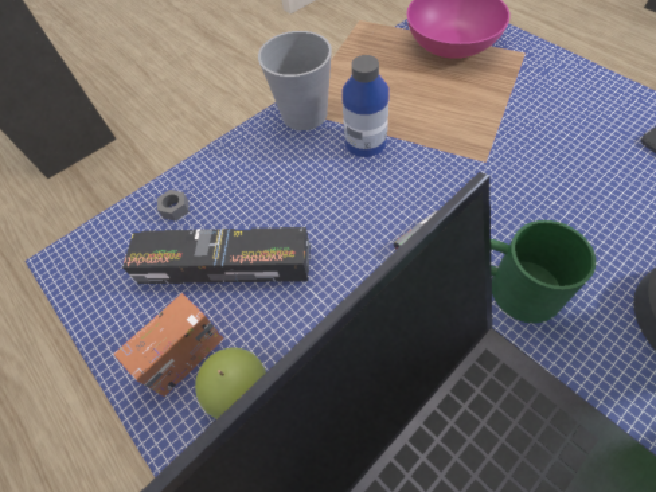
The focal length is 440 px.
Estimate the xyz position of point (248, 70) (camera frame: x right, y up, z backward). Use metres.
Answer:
(-0.392, 0.859, -2.128)

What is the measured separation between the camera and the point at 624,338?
0.411 meters

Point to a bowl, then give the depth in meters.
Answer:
(457, 20), 0.678 meters

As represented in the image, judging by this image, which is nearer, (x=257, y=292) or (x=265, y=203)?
(x=257, y=292)

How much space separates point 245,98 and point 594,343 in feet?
6.226

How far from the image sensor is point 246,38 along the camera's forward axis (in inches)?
89.36

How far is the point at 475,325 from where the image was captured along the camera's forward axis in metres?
0.382

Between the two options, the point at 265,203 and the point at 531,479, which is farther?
the point at 265,203

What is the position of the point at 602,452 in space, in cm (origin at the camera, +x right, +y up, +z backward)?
(22.5, -16.8, -35.3)

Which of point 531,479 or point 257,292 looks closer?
point 531,479

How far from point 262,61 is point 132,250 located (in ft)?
0.893

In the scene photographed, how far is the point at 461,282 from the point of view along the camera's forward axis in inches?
12.84

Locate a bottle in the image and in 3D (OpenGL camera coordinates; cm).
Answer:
(366, 108), at (4.3, 15.6, -48.9)

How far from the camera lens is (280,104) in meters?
0.557

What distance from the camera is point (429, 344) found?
1.097 ft

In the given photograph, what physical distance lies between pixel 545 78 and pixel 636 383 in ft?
1.392

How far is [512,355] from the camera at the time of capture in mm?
400

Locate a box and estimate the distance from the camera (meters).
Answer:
[219, 256], 0.450 meters

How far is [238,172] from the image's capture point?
0.560m

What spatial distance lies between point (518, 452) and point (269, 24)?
95.52 inches
